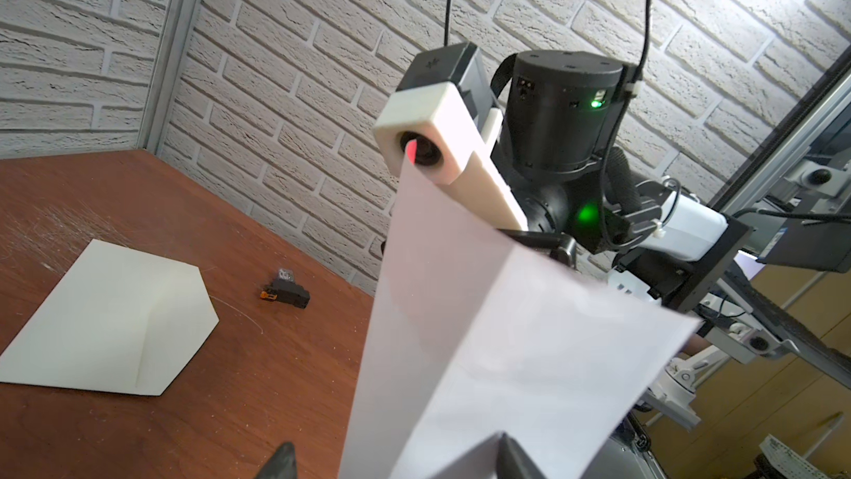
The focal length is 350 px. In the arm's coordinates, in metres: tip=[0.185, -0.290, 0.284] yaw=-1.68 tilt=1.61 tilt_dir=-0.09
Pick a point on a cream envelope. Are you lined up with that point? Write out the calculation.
Cream envelope: pixel (108, 319)
Where the gripper would land, going straight down: (395, 458)
Gap right in the image ≈ -0.221 m
Gap up in the image ≈ 0.269 m
Image right, in the arm's axes = (cos(yaw), sin(yaw)) = (cos(-1.68), sin(-1.68)) = (-0.109, -0.994)
Image up, in the arm's axes = (-sin(yaw), cos(yaw)) = (0.994, -0.109)
Move = gap right × image right + gap up × image up = -0.221 × (-0.109, -0.994) + 0.269 × (0.994, -0.109) = (0.291, 0.190) m
New position = tip + move = (0.185, -0.290) + (0.291, 0.190) = (0.476, -0.100) m
Length of the move = √(0.291² + 0.190²) = 0.348 m
Lined up (within 0.02 m)? 0.348 ≥ 0.02, so no
